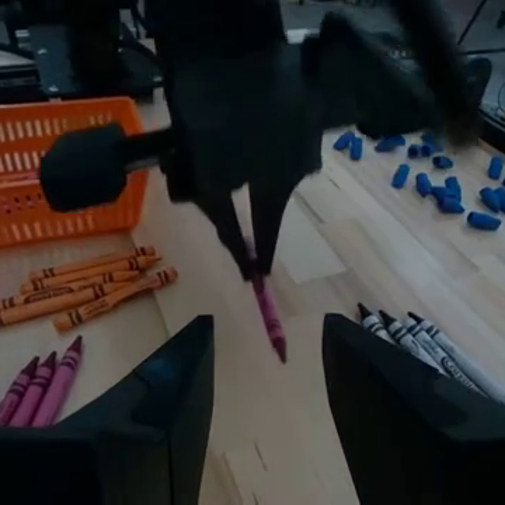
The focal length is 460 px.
Q1. Give the vertical distance between the gripper's pointing direction and the orange basket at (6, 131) in the hand-mounted camera view.
A1. Up 0.021 metres

Q2. Give the vertical distance between the gripper's pointing direction and the magenta crayon at (28, 406) in the hand-mounted camera view.
A2. Down 0.094 metres

Q3. Give the vertical distance between the gripper's pointing direction and the grey crayon at (465, 362) in the hand-mounted camera view.
A3. Down 0.095 metres

Q4. Can you see if the magenta crayon at (28, 406) is left of the fingertips? True or false?
A4. True

Q5. How far is the grey crayon at (465, 362) in front of your fingers, counting only the gripper's forward direction?
A5. Roughly 0.129 metres

